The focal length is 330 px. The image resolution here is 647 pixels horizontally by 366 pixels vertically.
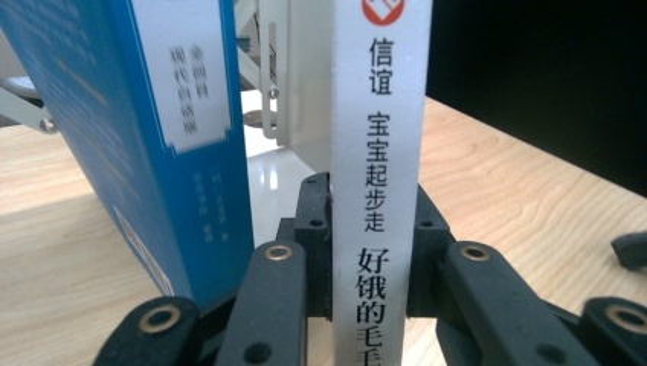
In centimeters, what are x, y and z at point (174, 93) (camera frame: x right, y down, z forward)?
(-3.7, -2.2, 8.3)

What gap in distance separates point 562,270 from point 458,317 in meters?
0.214

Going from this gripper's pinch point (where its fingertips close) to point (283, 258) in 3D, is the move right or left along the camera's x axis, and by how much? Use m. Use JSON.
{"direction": "left", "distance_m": 0.018}

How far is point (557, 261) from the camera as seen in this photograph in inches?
9.31

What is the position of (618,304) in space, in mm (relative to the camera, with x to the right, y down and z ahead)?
(54, 22, 60)

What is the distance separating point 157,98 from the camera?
3.18 inches

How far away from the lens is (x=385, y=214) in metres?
0.073

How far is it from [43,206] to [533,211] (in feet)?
1.259

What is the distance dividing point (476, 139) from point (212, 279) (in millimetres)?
349

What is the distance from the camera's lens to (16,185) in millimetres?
252

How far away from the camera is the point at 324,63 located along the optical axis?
9.45 inches

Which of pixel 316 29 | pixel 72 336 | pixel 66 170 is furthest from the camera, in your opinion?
pixel 66 170

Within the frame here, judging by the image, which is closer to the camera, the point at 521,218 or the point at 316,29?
the point at 316,29

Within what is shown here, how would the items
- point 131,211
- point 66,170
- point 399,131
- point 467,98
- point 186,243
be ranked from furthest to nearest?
1. point 467,98
2. point 66,170
3. point 131,211
4. point 186,243
5. point 399,131

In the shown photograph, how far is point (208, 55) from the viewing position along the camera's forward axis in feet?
0.273

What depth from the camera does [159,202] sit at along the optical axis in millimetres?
98

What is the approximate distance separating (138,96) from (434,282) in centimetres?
8.4

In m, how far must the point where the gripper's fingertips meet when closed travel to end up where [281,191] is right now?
0.163

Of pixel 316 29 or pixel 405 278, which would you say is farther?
pixel 316 29

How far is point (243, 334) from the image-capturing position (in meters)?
0.052

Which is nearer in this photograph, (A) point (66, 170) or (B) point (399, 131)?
(B) point (399, 131)

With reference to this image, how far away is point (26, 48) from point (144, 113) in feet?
0.404

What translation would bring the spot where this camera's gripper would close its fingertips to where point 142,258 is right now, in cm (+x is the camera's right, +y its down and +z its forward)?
(-10.9, 3.4, 6.8)

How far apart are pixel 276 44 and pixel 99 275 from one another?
0.207m

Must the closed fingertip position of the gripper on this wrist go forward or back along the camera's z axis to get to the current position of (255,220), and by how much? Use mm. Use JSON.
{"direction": "forward", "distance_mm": 129}

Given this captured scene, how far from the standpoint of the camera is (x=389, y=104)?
6.5 centimetres

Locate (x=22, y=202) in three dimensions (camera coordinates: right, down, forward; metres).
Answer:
(-0.218, 0.014, 0.238)
